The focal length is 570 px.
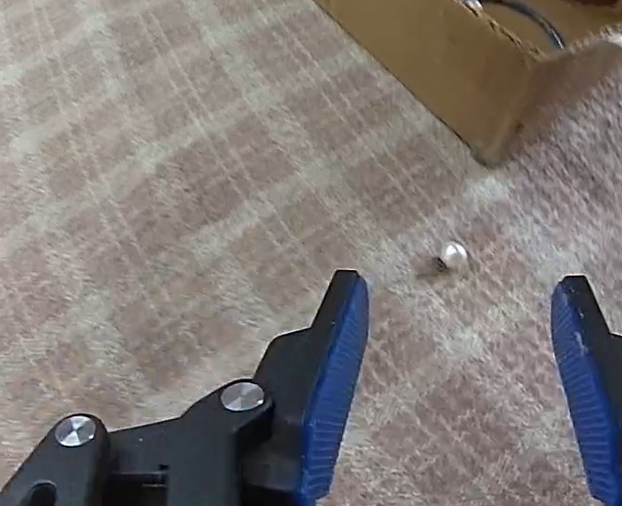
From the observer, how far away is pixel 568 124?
0.216 metres

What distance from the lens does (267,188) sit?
0.204 meters

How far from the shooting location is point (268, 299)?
18.9cm

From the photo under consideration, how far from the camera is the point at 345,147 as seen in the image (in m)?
0.211

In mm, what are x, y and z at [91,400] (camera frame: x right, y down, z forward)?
(-74, 50, 175)

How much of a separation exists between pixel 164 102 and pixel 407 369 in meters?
0.136

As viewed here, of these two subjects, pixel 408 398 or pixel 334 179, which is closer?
pixel 408 398

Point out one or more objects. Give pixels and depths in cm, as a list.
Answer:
- loose pearl (454,255): 19.2 cm
- cardboard box (398,24): 19.4 cm

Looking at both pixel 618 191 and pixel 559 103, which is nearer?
pixel 559 103

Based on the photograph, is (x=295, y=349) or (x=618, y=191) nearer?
(x=295, y=349)

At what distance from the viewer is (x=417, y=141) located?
0.212 metres

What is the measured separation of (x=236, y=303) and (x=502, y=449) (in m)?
0.097

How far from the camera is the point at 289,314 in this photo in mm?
187

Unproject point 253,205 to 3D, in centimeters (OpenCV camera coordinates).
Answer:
(-2.0, -1.6, 20.1)

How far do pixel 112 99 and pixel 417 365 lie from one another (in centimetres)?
15.5

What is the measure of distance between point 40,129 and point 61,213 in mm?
41

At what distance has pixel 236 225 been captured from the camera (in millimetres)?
199

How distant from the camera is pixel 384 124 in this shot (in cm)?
21.5
